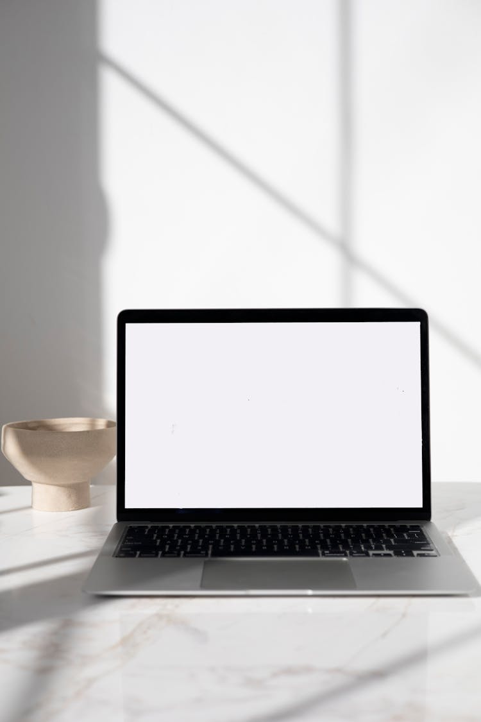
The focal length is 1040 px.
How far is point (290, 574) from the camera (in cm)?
86.9
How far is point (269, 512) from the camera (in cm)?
99.7
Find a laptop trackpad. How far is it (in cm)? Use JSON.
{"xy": [277, 575], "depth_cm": 86.9}
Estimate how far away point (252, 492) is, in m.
1.000
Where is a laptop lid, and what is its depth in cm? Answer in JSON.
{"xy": [272, 415], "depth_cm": 100.7}
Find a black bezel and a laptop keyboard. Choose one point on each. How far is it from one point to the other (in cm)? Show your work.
Black bezel: at (253, 319), depth ≈ 101.8 cm
Laptop keyboard: at (276, 539), depth ≈ 94.0 cm
Gap across the image ≈ 20.2 cm
Depth gap = 101.8 - 94.0 = 7.8 cm
Distance = √(gap across the image² + depth gap²) = √(20.2² + 7.8²) = 21.7 cm
